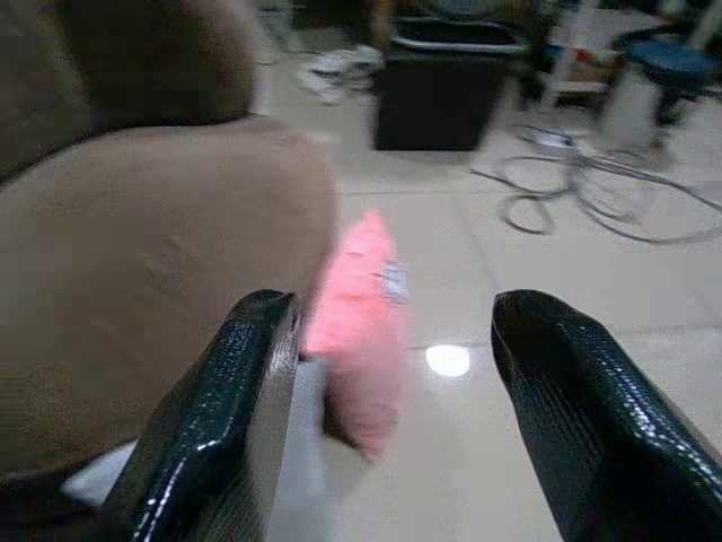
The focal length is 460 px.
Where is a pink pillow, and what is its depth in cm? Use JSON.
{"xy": [357, 322], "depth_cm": 62.8}
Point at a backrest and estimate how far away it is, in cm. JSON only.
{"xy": [184, 84], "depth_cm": 83.6}
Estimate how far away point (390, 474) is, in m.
0.789
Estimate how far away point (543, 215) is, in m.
1.298
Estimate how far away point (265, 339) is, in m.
0.072
